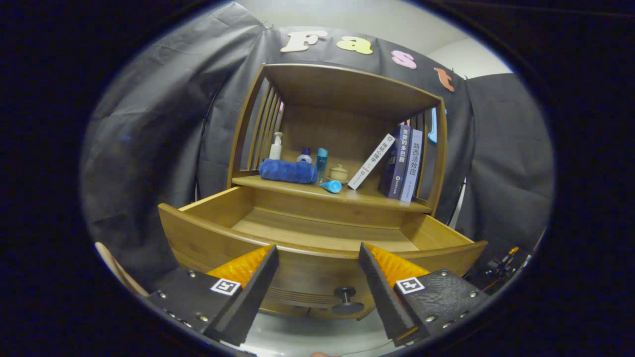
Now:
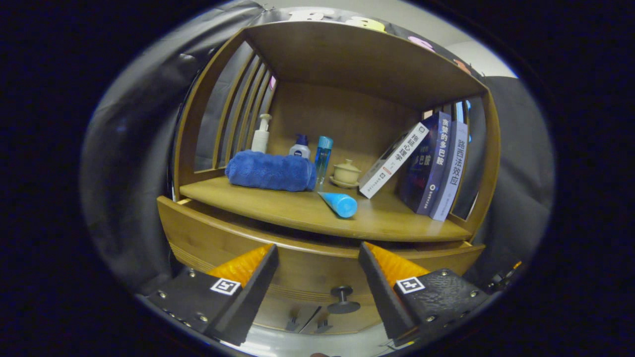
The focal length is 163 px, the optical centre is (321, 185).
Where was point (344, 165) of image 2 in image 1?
[337, 168]
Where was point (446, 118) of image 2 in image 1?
[406, 128]
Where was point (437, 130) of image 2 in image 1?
[399, 138]
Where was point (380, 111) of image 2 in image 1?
[363, 126]
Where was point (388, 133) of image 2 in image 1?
[370, 142]
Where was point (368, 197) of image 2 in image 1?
[354, 188]
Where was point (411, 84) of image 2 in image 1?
[383, 104]
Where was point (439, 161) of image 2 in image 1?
[401, 160]
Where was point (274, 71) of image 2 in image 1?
[282, 97]
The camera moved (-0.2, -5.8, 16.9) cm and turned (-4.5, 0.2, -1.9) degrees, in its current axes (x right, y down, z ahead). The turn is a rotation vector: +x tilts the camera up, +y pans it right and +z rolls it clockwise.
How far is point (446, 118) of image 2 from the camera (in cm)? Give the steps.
In image 1: (406, 128)
Lens distortion: too large to triangulate
Estimated depth: about 24.9 cm
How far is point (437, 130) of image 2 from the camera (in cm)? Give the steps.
In image 1: (399, 138)
Lens distortion: too large to triangulate
Estimated depth: about 26.6 cm
